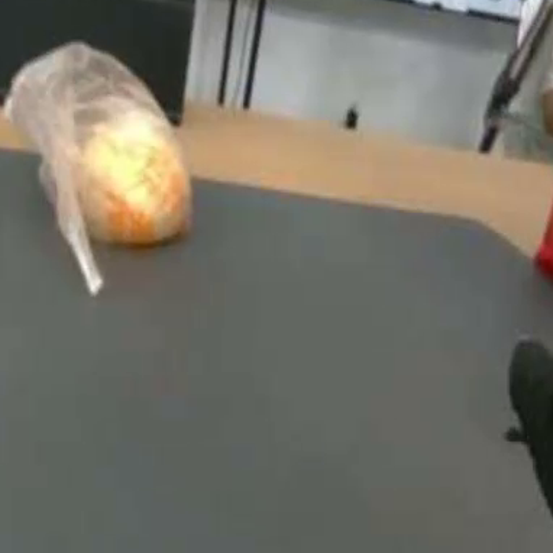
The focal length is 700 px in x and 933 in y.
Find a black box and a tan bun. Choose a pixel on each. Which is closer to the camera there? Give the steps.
Black box: pixel (34, 3), depth ≈ 62.2 cm
Tan bun: pixel (135, 188), depth ≈ 40.4 cm
Depths: 40.4 < 62.2
Closer: tan bun
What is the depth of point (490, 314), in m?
0.45
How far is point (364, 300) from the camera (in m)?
0.43
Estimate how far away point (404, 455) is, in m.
0.31
